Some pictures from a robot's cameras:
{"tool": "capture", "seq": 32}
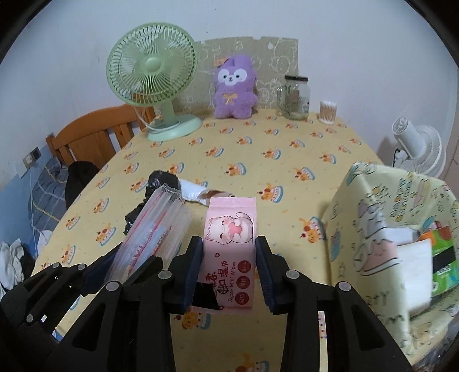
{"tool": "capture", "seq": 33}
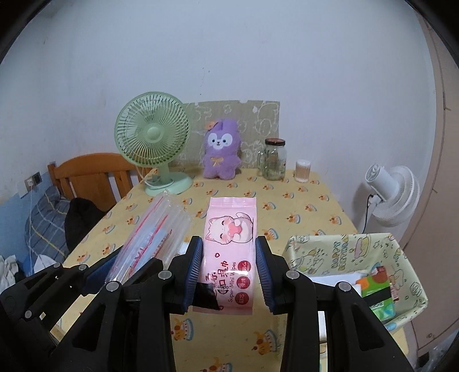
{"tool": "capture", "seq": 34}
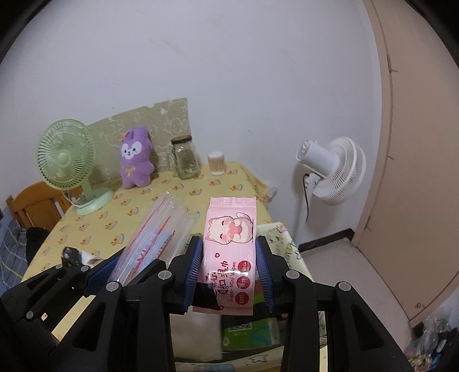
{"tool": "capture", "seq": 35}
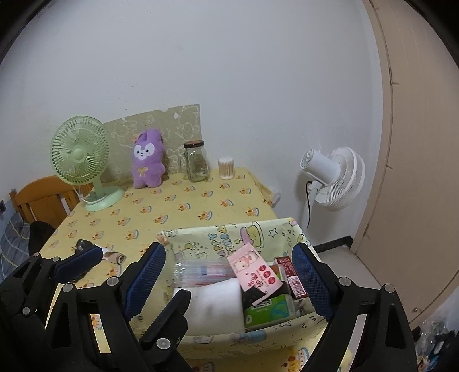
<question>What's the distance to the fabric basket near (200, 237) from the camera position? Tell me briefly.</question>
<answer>235 millimetres or so.</answer>
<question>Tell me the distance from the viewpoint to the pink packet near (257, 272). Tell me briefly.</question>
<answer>Roughly 190 millimetres.</answer>
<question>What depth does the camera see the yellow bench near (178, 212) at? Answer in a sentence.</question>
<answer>It's roughly 460 millimetres from the lens.</answer>
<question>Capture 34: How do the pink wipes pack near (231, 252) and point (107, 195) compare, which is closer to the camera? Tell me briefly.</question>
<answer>Should be the pink wipes pack near (231, 252).</answer>
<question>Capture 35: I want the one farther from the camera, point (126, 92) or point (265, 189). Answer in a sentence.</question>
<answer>The farther one is point (265, 189).</answer>
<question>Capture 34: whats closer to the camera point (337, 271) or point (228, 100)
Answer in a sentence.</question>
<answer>Point (228, 100) is closer.</answer>
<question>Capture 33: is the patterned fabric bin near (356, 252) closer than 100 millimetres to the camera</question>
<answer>Nope</answer>
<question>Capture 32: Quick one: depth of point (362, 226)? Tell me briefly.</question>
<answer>Roughly 100 millimetres from the viewpoint.</answer>
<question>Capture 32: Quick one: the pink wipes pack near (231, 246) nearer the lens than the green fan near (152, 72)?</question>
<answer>Yep</answer>
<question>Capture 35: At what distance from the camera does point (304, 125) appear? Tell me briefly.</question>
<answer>Looks like 702 millimetres.</answer>
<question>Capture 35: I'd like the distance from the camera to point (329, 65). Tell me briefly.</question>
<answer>Looks like 561 millimetres.</answer>
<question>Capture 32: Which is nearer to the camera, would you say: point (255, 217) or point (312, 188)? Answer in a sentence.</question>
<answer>The nearer one is point (255, 217).</answer>
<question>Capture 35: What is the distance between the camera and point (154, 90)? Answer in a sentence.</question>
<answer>The camera is 556 millimetres from point (154, 90).</answer>
